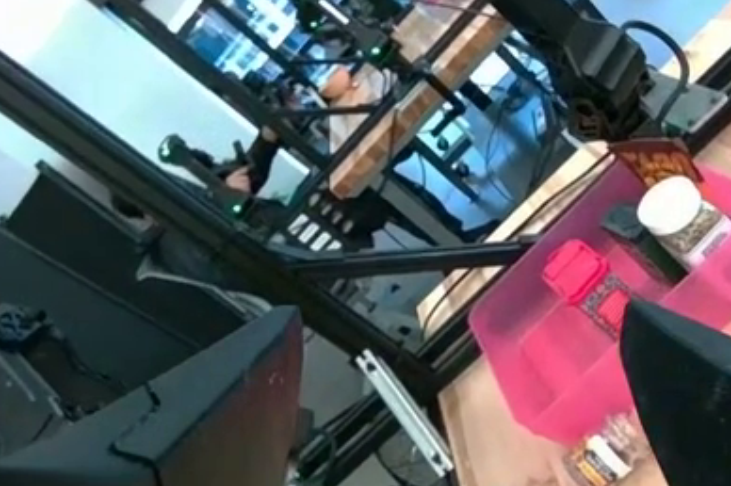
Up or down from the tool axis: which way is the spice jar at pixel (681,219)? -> down
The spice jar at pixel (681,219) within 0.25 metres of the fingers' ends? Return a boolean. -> false
